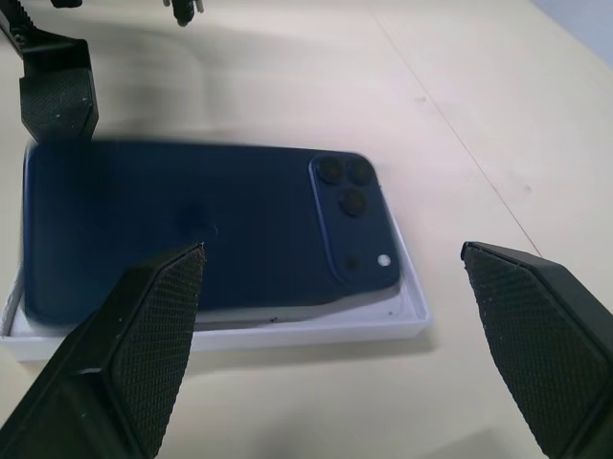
The shallow white box at (240,337) has a depth from the camera of sixteen centimetres.
Pixel (499,361) has a depth from the camera of eight centimetres.
Pixel (363,251) has a depth from the camera of nineteen centimetres.
Pixel (149,367) has a depth from the camera of seven centimetres.
Pixel (513,241) has a depth from the camera of twenty-four centimetres.
Pixel (568,332) has a depth from the camera of six centimetres.
A straight line from pixel (568,332) to the shallow white box at (240,337) would be twelve centimetres long.
